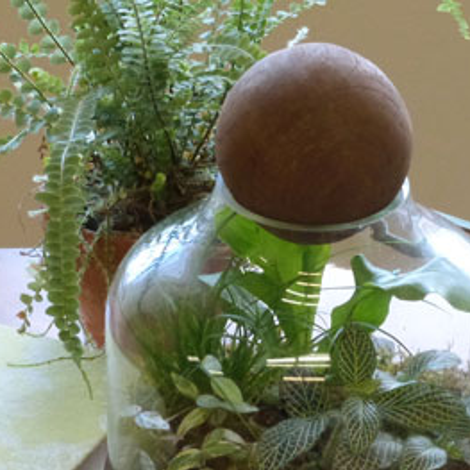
Is the fern frond at 65,217 further away from the camera than the terracotta pot at 100,277? Yes or no?
no
Give the 3D distance separating the glass terrarium at 308,388 and the terracotta pot at 100,277. Measure in mm. Number only.
252
Distance from camera to the glass terrarium at 308,388: does it exceed 400 mm? Yes or no?
yes
How far does the camera sit from the wooden ball finial at 313,136? Measure in mm. Number only.
963
Give me the depth of the surface at 31,347. Measure in mm. Number only.
1225
please estimate depth for the surface at 249,299
Measure in mm. Number only.
1031
The surface at 379,404 — depth? Measure in mm. Number only.
1002
Give the 3D distance separating the fern frond at 65,217 and the wooden ball finial at 313,136. Measure in mm. Number only.
160
